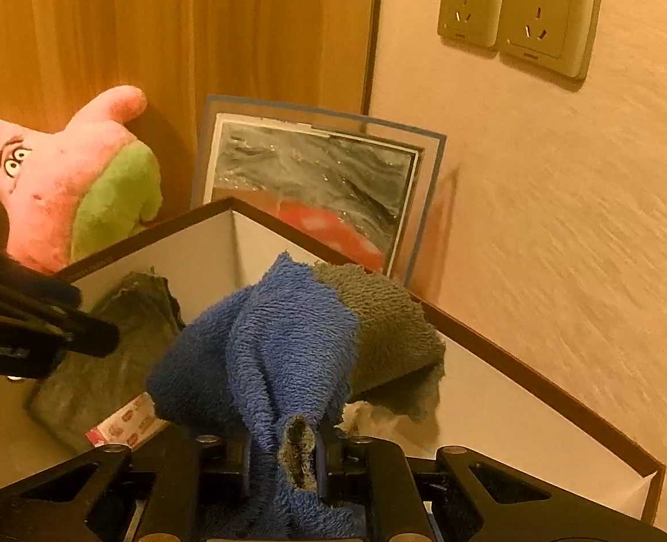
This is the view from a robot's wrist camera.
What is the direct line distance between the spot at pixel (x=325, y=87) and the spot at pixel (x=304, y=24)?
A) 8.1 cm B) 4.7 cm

A

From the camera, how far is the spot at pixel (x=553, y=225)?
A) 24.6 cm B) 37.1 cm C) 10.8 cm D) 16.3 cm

A

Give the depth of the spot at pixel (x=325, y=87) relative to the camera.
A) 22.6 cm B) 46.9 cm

B

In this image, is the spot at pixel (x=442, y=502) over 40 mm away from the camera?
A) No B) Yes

B

